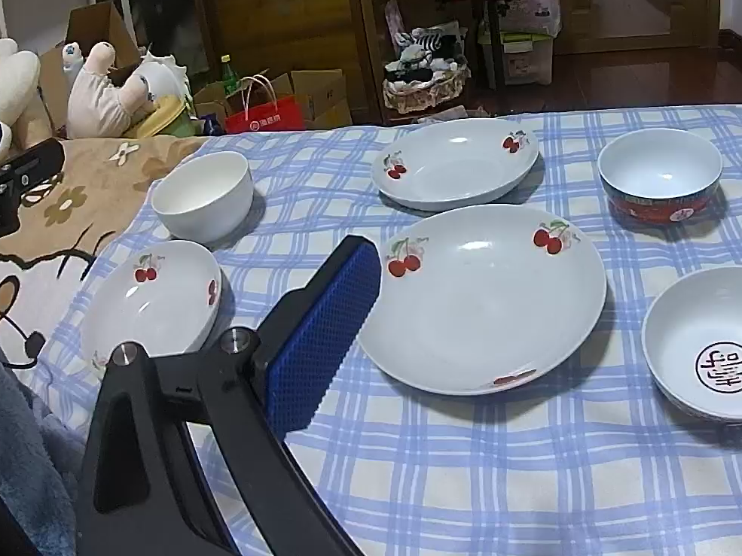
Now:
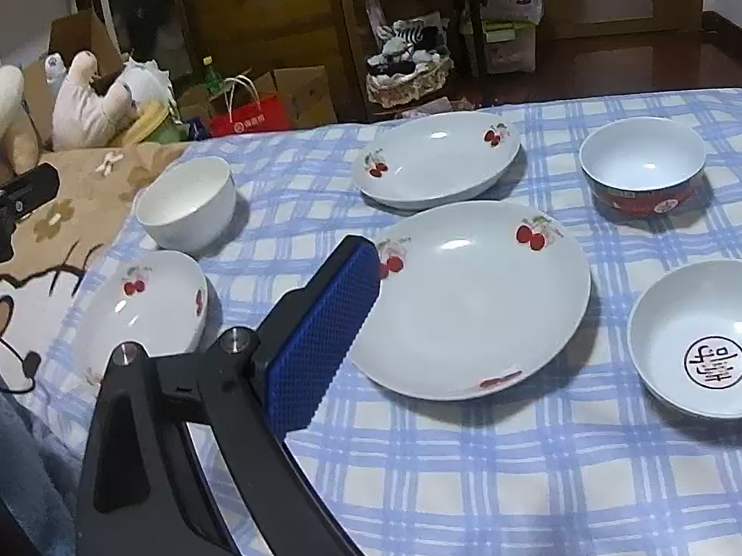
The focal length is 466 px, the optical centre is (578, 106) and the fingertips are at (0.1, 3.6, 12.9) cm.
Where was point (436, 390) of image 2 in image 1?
[450, 386]
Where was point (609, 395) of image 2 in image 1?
[621, 396]
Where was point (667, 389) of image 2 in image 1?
[678, 391]
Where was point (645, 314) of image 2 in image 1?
[658, 319]
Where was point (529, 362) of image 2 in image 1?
[543, 362]
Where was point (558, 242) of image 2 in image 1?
[575, 246]
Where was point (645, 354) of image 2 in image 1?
[658, 358]
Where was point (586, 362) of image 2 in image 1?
[599, 363]
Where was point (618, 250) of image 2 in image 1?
[634, 257]
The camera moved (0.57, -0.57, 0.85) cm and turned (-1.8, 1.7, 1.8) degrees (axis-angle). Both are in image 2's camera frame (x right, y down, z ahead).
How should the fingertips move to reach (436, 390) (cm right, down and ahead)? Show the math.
Match in image 1: (450, 386)
Lens distortion: too large to triangulate
Estimated depth ≈ 23.8 cm
Right of the camera ≈ -8.7 cm
Down from the camera ≈ 17.6 cm
Offset = (right, down, depth) - fingertips = (-8.7, 17.6, 23.8) - (0.1, 3.6, 12.9) = (-8.8, 14.0, 10.9) cm
Is that point where the fingertips would close? no
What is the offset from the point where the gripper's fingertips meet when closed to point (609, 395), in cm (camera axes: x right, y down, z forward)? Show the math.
Match in image 1: (621, 396)
Lens distortion: large, but it has little effect on this depth
Without the rotation = (621, 396) rotated by (1.8, -1.7, -1.8) degrees = (615, 374)
Disparity in y = 374 - 395 = -21 px
Pixels from centre = 374 - 106 = 268 px
Depth = (focal length × move down - pixels from centre × move ahead) / disparity = (466 × (-0.57) - 268 × 0.85) / (-21) = (-265.62 - 227.8) / (-21) = -493.42 / (-21) = 23.5 cm
Right of the camera ≈ 1.8 cm
Down from the camera ≈ 17.0 cm
Offset = (right, down, depth) - fingertips = (1.8, 17.0, 23.5) - (0.1, 3.6, 12.9) = (1.7, 13.4, 10.6) cm
Is that point where the fingertips would close? no
